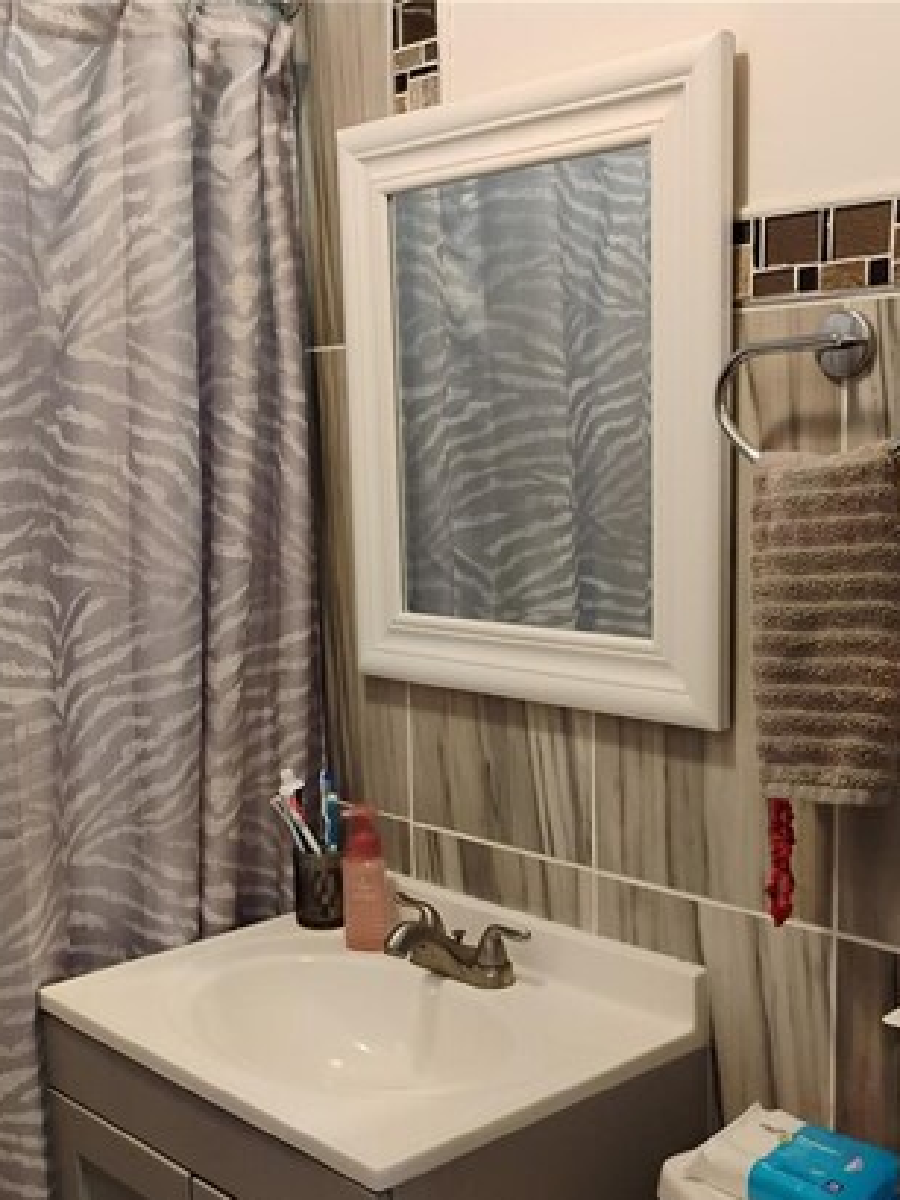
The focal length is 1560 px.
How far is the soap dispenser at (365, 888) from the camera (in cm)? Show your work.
Opposite edges: (365, 806), (368, 952)
Physical size parallel to the image plane ≈ 17.3 cm
Apparent size = √((368 − 365)² + (952 − 806)²) = 146 px
Depth = focal length × physical size / apparent size = 1560 × 17.3 / 146 = 184.8 cm
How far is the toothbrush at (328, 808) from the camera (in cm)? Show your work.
Opposite edges: (328, 766), (333, 852)
Physical size parallel to the image plane ≈ 10.7 cm
Apparent size = √((333 − 328)² + (852 − 766)²) = 86 px
Depth = focal length × physical size / apparent size = 1560 × 10.7 / 86 = 194.1 cm
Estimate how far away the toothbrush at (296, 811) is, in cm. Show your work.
Opposite edges: (284, 767), (306, 853)
Physical size parallel to the image plane ≈ 11.0 cm
Apparent size = √((306 − 284)² + (853 − 767)²) = 89 px
Depth = focal length × physical size / apparent size = 1560 × 11.0 / 89 = 192.8 cm
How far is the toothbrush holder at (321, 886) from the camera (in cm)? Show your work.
Opposite edges: (316, 854), (319, 930)
Physical size parallel to the image plane ≈ 9.5 cm
Apparent size = √((319 − 316)² + (930 − 854)²) = 76 px
Depth = focal length × physical size / apparent size = 1560 × 9.5 / 76 = 195.0 cm
